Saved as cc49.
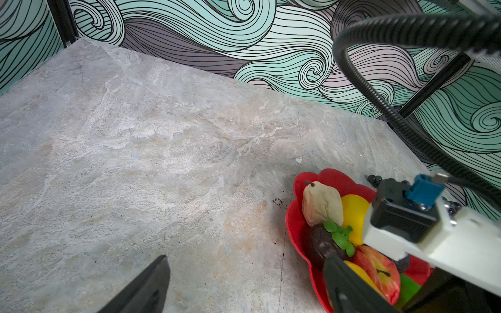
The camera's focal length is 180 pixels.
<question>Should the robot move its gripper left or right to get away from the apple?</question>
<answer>Left.</answer>
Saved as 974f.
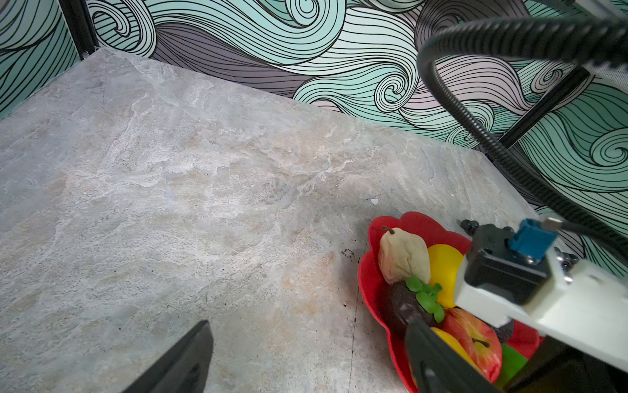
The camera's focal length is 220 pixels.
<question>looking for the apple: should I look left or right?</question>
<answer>Right.</answer>
